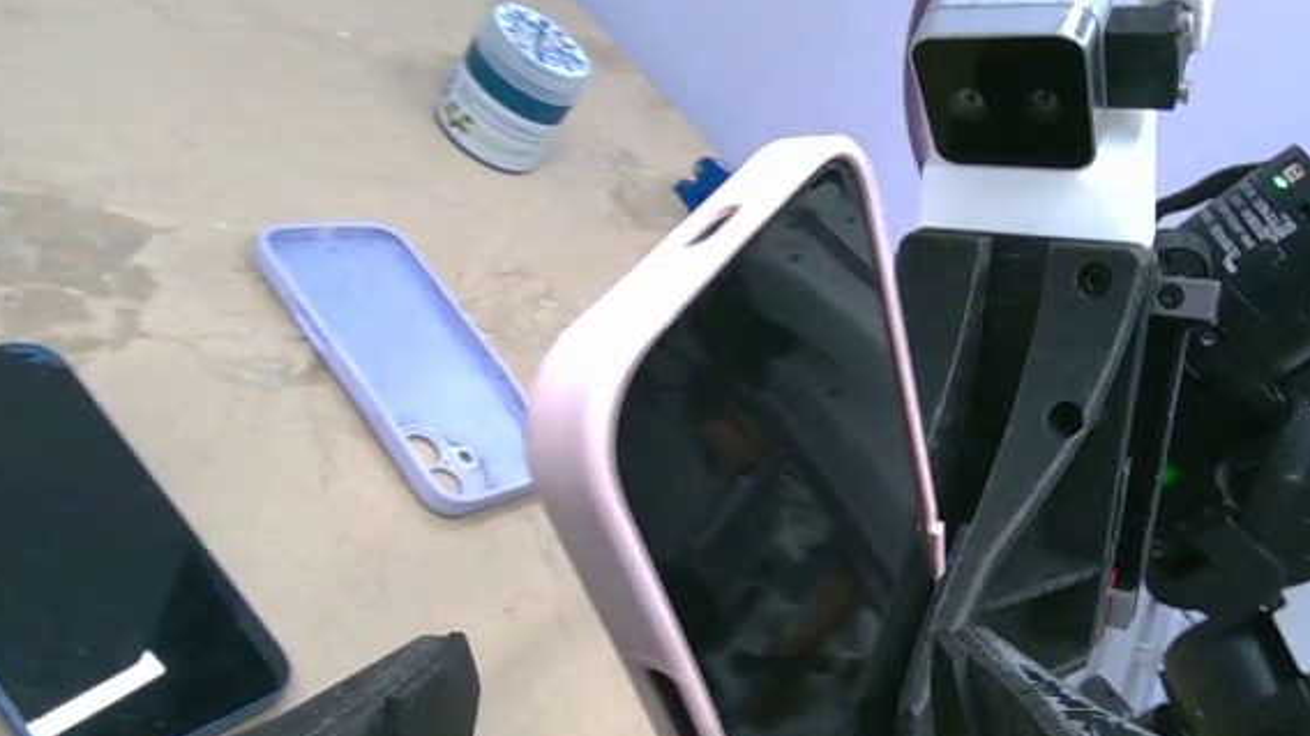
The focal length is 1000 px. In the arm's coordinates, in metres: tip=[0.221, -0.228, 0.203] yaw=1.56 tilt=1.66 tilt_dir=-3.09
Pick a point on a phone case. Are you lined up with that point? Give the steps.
Phone case: pixel (413, 361)
Spot straight below the gripper: (705, 652)
Error right in the image ≈ -0.039 m
Error up in the image ≈ 0.264 m
Image right, in the arm's axes = (cos(yaw), sin(yaw)) = (cos(1.56), sin(1.56)) = (0.011, 1.000)
Image up, in the arm's axes = (-sin(yaw), cos(yaw)) = (-1.000, 0.011)
Move = error right * image right + error up * image up = -0.039 * (0.011, 1.000) + 0.264 * (-1.000, 0.011) = (-0.264, -0.036) m
New position = tip + move = (0.221, -0.228) + (-0.264, -0.036) = (-0.043, -0.264) m
Length of the move = sqrt((-0.264)^2 + (-0.036)^2) = 0.266 m
Lined up (within 0.02 m)? 0.266 >= 0.02, so no
